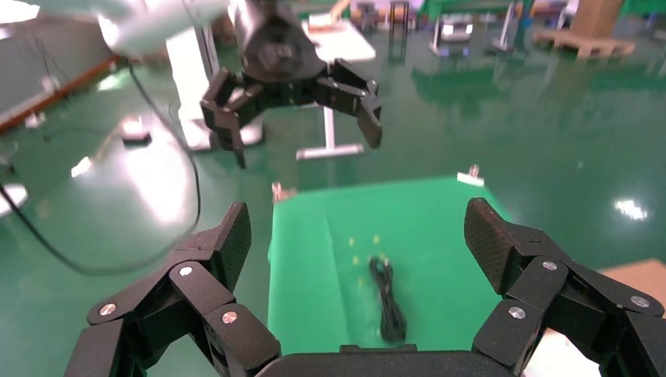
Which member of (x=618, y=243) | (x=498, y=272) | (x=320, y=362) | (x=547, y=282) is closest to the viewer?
(x=320, y=362)

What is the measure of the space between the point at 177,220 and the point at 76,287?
0.901 ft

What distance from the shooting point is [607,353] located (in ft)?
0.292

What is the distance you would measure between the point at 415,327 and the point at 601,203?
0.747 metres

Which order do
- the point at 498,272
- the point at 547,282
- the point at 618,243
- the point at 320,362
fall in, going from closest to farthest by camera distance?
1. the point at 320,362
2. the point at 547,282
3. the point at 498,272
4. the point at 618,243

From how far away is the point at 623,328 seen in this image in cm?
8.2

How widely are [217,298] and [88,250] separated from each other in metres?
0.974

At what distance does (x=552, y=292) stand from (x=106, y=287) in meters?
0.887

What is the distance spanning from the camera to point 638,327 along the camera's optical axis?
0.257 ft

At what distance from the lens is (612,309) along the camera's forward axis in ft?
0.285

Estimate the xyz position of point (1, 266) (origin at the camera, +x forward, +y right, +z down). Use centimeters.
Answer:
(80.9, -79.5, 17.7)

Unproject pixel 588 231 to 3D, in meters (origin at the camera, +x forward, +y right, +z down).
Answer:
(0.860, 0.642, 0.099)

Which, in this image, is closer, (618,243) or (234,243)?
(234,243)

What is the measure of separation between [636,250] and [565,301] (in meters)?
0.964

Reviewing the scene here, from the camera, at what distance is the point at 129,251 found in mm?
850

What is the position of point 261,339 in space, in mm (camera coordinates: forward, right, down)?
(75, -16, 33)

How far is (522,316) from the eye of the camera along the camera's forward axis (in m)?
0.078

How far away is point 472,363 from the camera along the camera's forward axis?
0.066 m

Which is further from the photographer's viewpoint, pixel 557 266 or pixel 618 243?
pixel 618 243

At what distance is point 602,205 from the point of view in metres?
0.946

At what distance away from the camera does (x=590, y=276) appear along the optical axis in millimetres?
97

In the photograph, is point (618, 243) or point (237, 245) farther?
point (618, 243)
